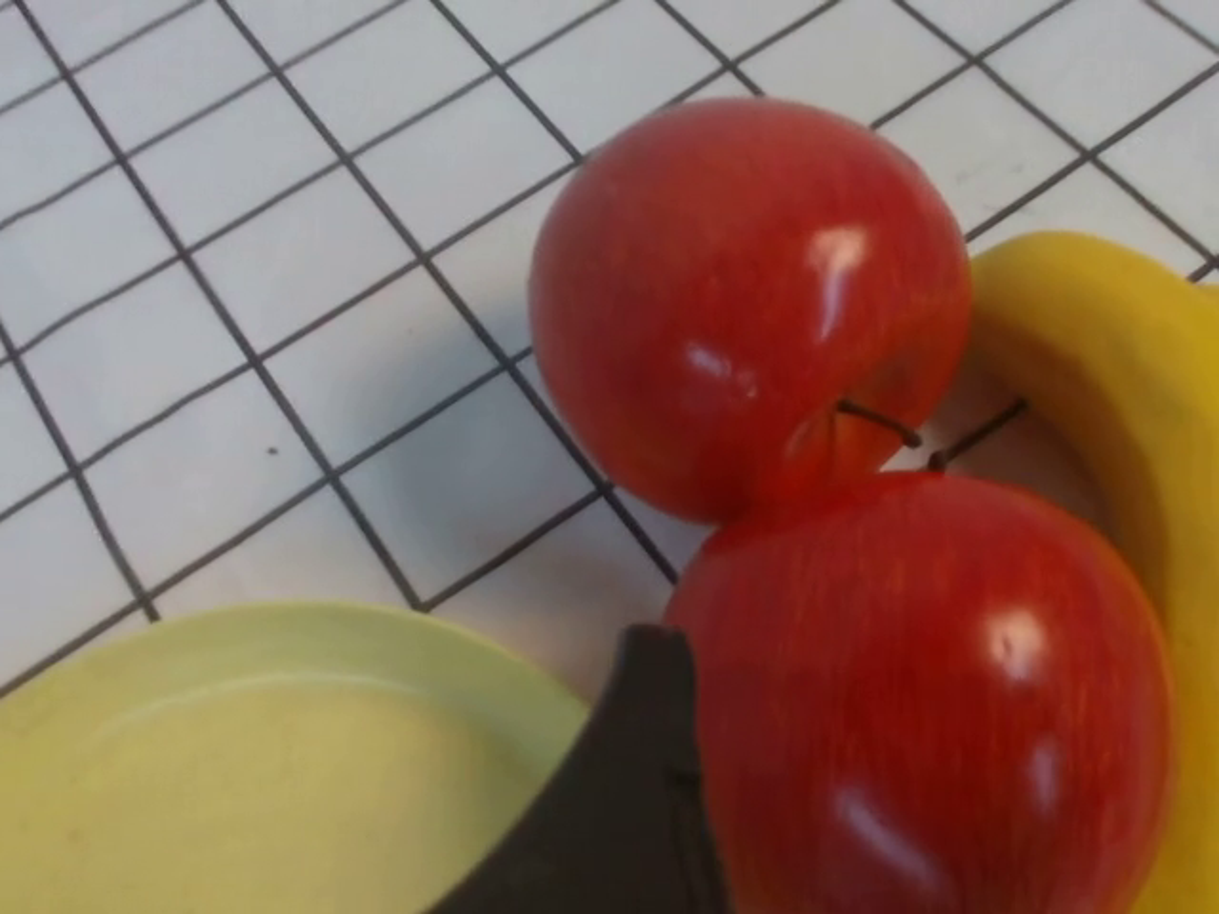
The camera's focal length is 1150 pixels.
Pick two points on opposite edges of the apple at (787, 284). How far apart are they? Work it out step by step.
Physical size ≈ 7.6 cm
Endpoints: (540, 367), (957, 227)
Apparent size = √((957 − 540)² + (367 − 227)²) = 440 px
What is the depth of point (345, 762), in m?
0.240
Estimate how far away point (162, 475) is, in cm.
28.2
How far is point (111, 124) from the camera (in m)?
0.337
